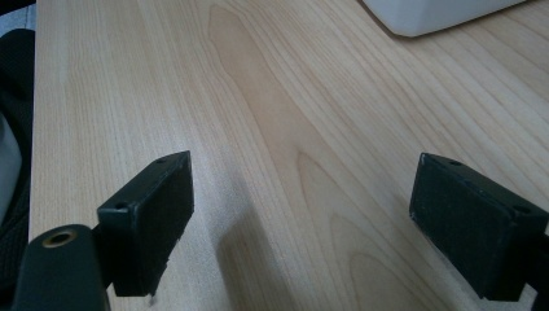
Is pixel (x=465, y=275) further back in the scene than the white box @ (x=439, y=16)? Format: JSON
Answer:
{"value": false}
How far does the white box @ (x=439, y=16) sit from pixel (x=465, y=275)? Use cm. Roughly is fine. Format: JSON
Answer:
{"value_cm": 12}
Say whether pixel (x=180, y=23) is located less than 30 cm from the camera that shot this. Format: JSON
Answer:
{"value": true}
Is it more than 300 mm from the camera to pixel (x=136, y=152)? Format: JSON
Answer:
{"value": false}
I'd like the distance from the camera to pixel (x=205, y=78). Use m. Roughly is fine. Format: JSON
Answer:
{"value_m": 0.16}
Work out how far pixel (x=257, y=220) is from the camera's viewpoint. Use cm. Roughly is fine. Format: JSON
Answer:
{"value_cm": 12}
